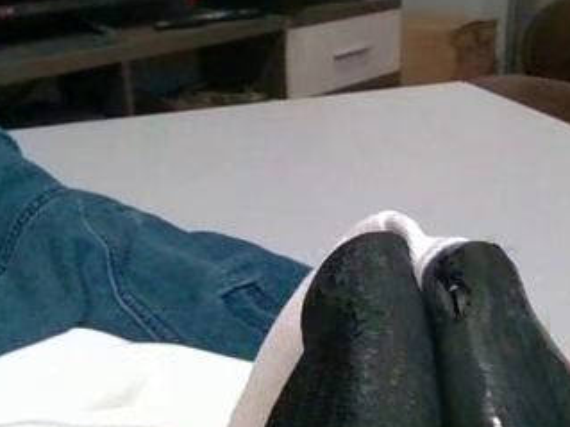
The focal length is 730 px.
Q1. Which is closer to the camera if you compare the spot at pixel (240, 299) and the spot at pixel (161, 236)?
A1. spot at pixel (240, 299)

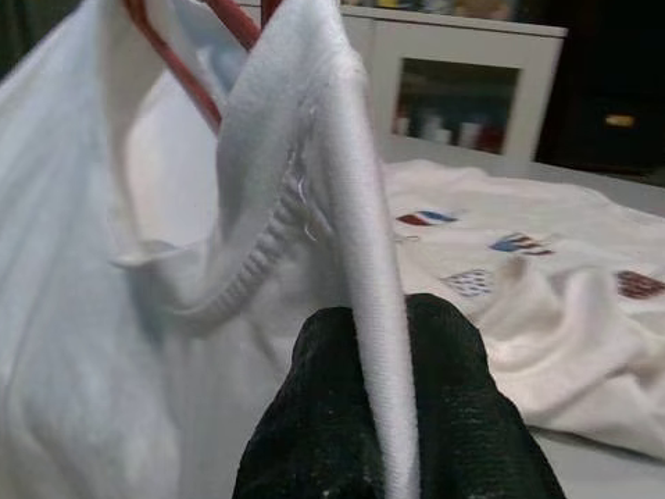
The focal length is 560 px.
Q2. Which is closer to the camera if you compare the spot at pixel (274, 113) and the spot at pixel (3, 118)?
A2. spot at pixel (274, 113)

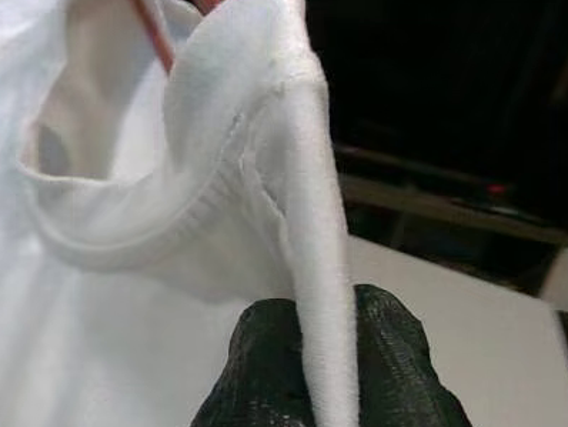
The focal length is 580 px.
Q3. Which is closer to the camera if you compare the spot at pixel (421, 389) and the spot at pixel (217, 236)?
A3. spot at pixel (421, 389)

